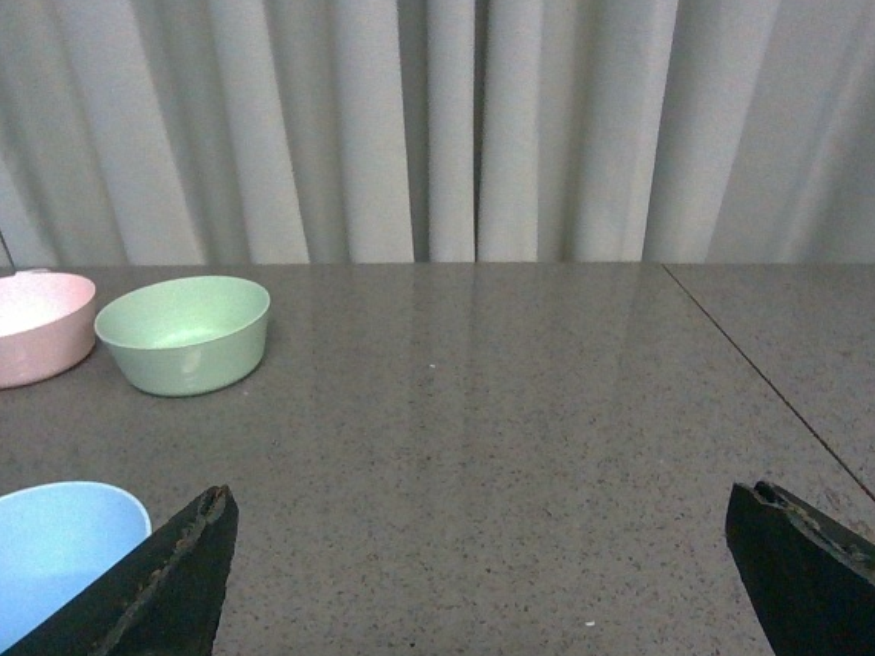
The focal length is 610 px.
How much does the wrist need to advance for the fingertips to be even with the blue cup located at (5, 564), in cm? 7.7 cm in the pointing direction.
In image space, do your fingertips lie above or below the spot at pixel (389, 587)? The fingertips appear above the spot at pixel (389, 587) in the picture.
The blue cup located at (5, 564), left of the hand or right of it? Left!
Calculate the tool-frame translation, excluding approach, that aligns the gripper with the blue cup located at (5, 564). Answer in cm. The gripper should go 15.8 cm to the left and 10.4 cm down.
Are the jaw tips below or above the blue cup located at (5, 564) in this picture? In the picture, the jaw tips are above the blue cup located at (5, 564).
